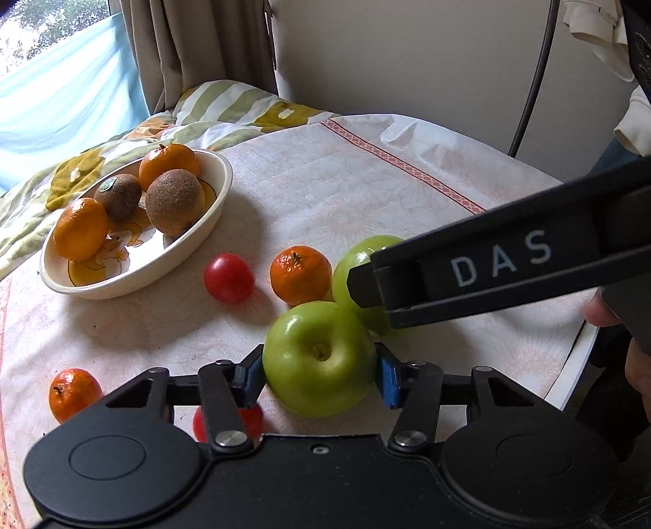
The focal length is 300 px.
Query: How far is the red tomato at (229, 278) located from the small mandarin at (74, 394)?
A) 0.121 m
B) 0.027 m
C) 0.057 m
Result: A) 0.121 m
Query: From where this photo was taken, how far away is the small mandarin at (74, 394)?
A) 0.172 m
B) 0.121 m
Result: B) 0.121 m
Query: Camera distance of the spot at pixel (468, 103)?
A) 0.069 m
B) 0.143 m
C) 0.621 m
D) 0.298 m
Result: C) 0.621 m
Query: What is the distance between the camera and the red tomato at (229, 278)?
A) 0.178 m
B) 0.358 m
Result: A) 0.178 m
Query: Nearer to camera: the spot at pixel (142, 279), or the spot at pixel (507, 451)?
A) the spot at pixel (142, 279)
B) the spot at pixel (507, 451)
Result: B) the spot at pixel (507, 451)
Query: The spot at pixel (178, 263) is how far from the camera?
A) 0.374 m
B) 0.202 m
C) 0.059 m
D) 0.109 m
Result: B) 0.202 m
